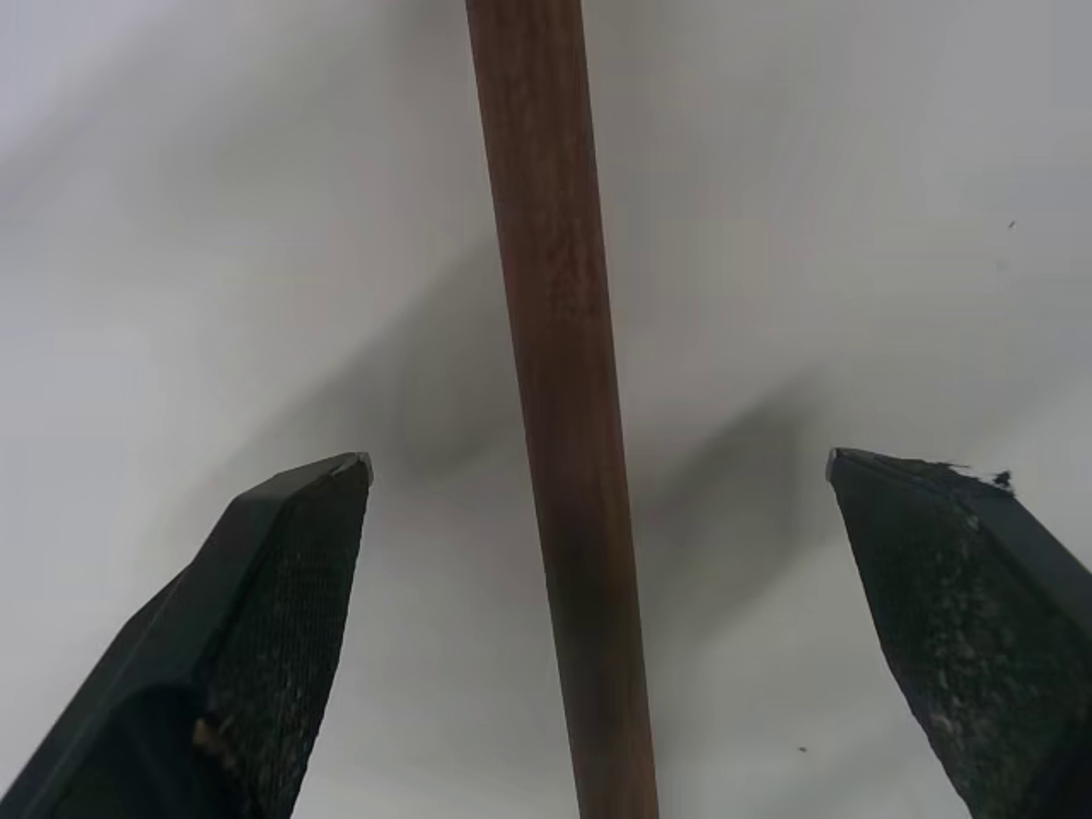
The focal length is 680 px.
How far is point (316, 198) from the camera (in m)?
0.114
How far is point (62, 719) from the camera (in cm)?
5.7
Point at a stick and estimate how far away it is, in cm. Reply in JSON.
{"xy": [529, 41], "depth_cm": 7.8}
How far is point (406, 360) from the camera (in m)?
0.121
